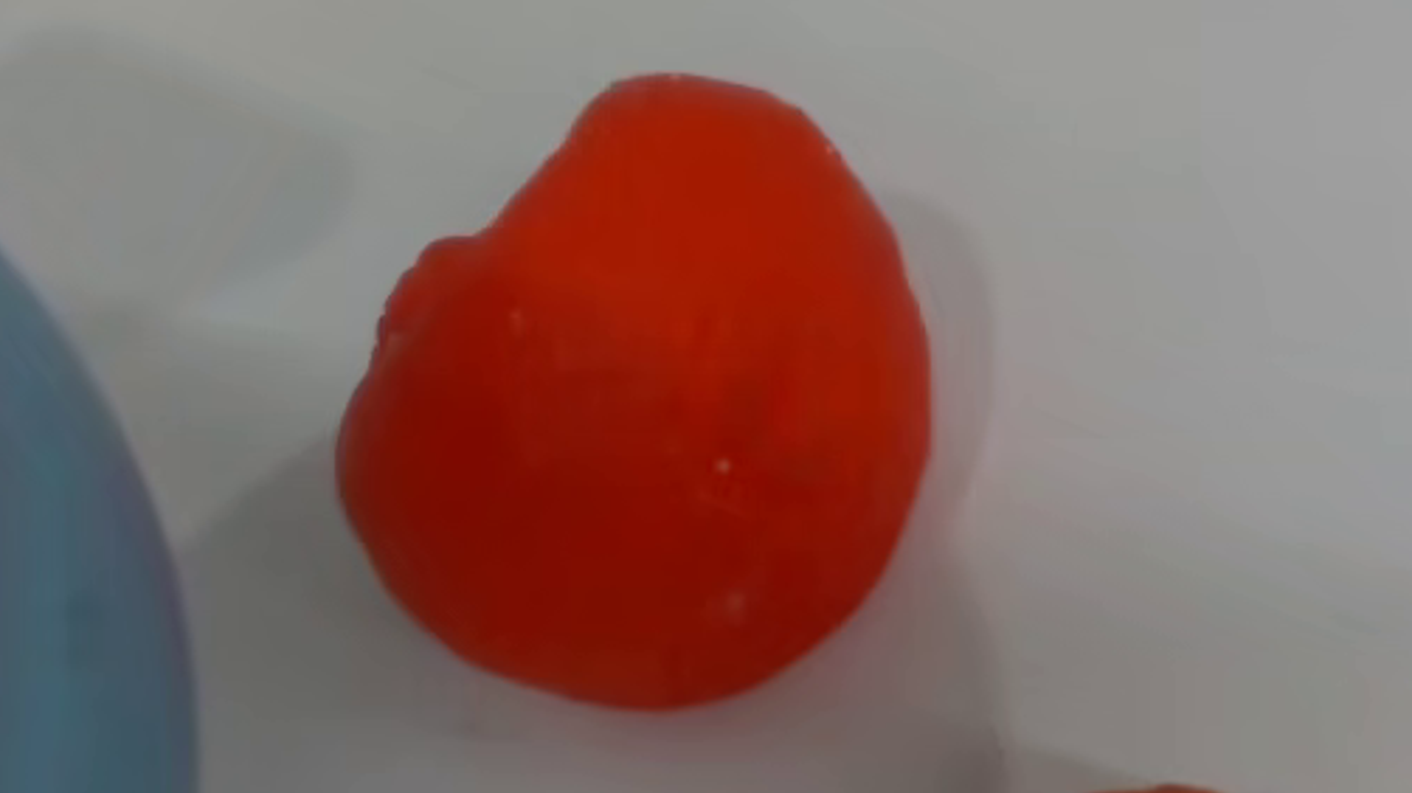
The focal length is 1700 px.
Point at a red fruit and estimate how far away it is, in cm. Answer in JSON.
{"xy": [634, 451], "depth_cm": 21.2}
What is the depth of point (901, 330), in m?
0.23
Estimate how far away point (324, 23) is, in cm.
33.1
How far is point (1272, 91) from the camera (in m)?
0.26
